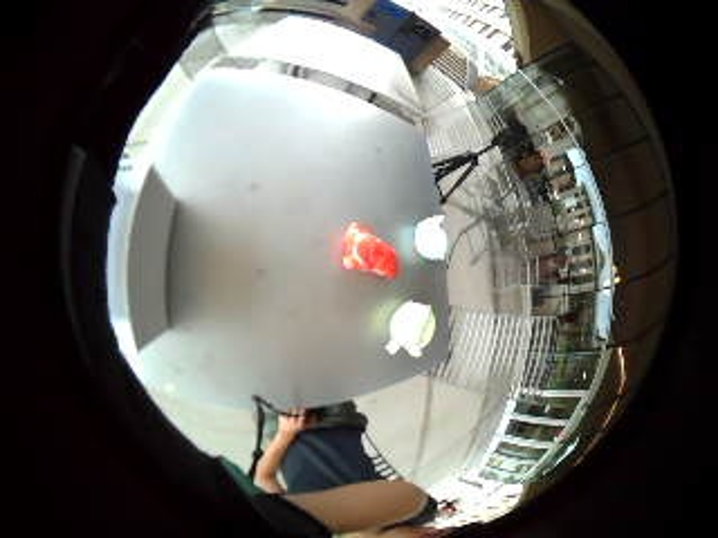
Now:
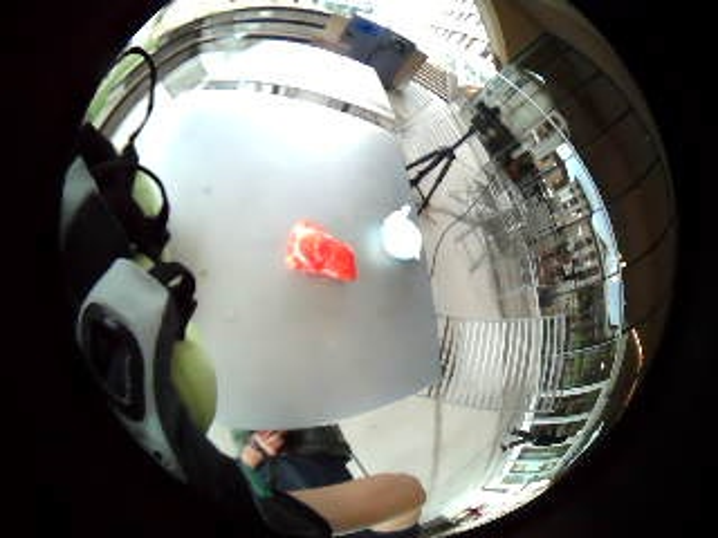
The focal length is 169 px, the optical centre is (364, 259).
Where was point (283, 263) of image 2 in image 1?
[342, 263]
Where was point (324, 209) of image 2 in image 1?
[368, 211]
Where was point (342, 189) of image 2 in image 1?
[382, 192]
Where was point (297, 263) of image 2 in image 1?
[354, 264]
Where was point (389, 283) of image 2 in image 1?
[415, 279]
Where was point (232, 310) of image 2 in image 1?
[294, 306]
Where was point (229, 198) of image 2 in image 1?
[284, 197]
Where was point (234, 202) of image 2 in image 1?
[289, 202]
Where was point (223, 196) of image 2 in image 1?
[277, 194]
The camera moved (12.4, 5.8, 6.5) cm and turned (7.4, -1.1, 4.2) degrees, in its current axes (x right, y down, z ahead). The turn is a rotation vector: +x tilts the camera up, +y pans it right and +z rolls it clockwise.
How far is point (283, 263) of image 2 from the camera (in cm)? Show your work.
In image 1: (342, 263)
Lens distortion: small
Corrected for the turn = (342, 263) rotated by (-7.4, 1.1, -4.2) degrees = (346, 286)
Shift in x = 346 - 283 = 63 px
Pixels from centre = 346 - 364 = -18 px
Depth = (focal length * move right - pixels from centre * move ahead) / shift = (169 * 12.4 - (-18) * 6.5) / 63 = (2095.6 - (-117)) / 63 = 2212.6 / 63 = 35.1 cm
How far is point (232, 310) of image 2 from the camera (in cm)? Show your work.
In image 1: (294, 306)
Lens distortion: too large to triangulate
Depth ~ 27.2 cm
